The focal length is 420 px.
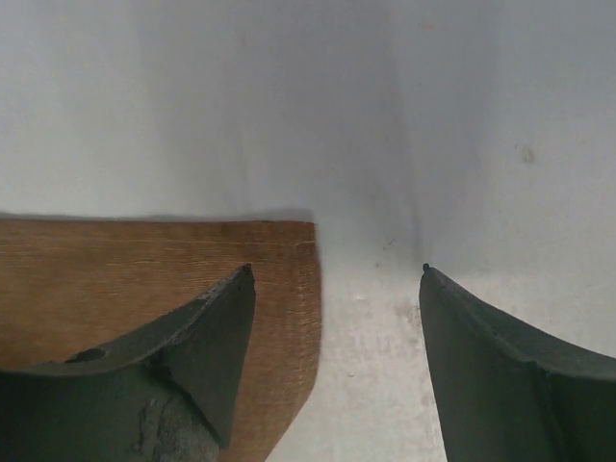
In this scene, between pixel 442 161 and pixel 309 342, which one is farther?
pixel 309 342

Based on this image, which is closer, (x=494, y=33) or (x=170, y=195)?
(x=494, y=33)

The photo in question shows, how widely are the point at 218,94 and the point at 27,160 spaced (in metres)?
0.083

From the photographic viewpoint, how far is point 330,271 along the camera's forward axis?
0.521ft

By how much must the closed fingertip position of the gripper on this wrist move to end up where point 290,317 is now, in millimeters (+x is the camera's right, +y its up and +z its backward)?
(-17, -17, -18)

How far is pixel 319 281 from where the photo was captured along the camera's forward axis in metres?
0.160

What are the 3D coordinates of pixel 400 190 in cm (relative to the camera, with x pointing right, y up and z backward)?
(3.3, 1.4, -14.4)

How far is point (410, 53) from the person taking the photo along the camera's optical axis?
0.130 meters

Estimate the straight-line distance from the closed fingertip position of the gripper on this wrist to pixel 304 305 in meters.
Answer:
0.023

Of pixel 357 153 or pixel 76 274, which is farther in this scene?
pixel 76 274

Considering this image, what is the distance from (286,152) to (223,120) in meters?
0.025

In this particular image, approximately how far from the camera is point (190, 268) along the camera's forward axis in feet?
0.555

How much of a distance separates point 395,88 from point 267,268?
0.080 m

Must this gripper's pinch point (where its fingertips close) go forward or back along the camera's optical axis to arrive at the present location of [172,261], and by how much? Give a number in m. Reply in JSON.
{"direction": "forward", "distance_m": 0.021}

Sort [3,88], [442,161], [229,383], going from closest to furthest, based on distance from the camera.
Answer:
[229,383] < [442,161] < [3,88]

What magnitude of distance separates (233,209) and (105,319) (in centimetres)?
8.0

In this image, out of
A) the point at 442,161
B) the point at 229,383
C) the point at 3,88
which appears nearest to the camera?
the point at 229,383

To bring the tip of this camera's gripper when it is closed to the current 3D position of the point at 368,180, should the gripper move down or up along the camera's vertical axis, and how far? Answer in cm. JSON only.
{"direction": "up", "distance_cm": 3.5}

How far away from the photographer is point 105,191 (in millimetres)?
166

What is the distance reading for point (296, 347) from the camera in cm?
17.1

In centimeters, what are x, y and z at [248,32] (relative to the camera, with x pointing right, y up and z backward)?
(-1.9, 6.5, -13.8)

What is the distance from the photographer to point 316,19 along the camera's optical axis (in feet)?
0.435

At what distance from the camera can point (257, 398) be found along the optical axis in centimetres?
18.3

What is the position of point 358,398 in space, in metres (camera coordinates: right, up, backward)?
(0.022, -0.071, -0.174)

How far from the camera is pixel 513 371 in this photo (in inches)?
2.61

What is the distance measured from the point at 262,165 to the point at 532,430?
0.117 metres

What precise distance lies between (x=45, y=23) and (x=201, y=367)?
0.135 meters
